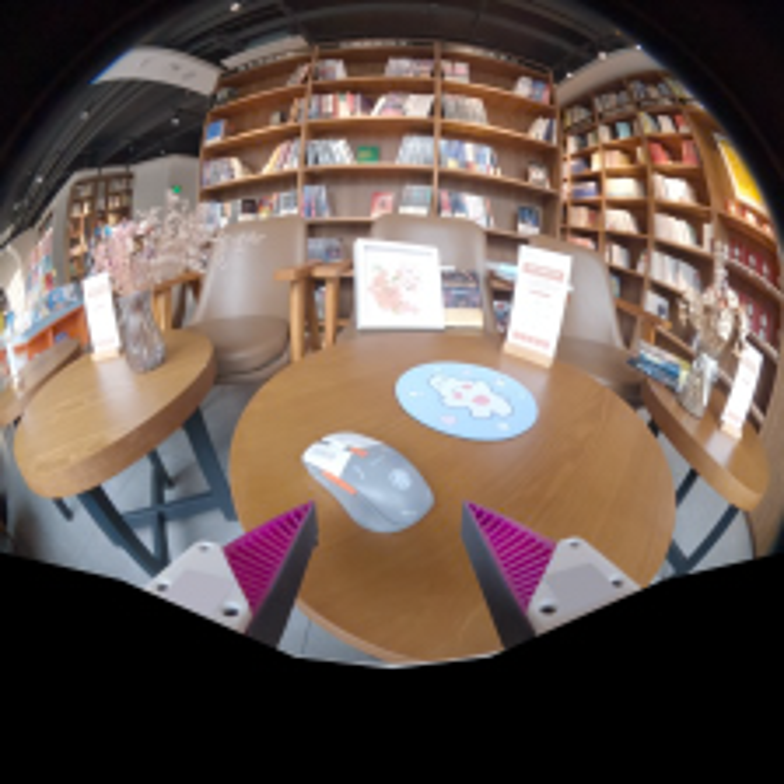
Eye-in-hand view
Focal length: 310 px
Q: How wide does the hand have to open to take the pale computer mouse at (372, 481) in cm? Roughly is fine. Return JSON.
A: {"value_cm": 6}
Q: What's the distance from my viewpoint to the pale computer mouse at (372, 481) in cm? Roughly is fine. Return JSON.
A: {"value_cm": 24}
